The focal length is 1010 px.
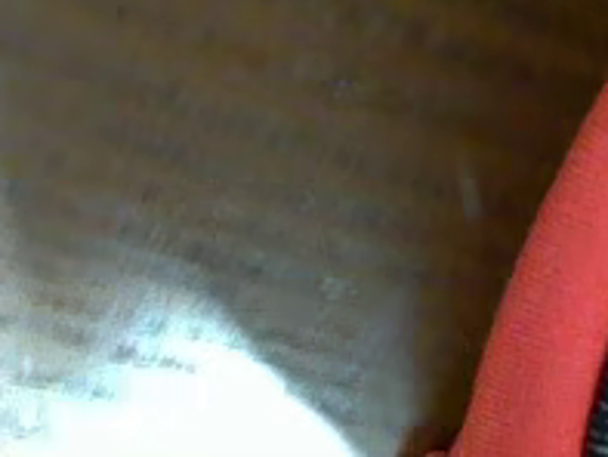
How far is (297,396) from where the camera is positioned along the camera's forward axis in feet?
0.280

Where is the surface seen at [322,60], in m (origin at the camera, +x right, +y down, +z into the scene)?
(0.002, -0.011, 0.069)

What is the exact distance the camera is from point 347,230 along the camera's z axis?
7.6cm

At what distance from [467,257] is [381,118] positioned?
0.014 metres

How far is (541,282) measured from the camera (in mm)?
70

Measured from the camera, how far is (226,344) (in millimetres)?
83

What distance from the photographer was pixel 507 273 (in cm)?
7.8

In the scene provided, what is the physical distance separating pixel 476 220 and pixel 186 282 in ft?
0.074

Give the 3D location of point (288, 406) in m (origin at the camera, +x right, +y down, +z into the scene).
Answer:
(-0.001, 0.015, 0.086)

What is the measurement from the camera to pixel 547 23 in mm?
66

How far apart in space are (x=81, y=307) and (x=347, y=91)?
0.027 m

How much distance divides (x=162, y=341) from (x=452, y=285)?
0.023 metres

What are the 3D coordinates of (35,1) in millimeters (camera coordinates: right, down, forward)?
(-16, -14, 68)

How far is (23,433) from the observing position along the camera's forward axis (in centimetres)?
8.9

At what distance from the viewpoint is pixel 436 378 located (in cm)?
8.4

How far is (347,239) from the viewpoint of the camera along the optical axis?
77mm
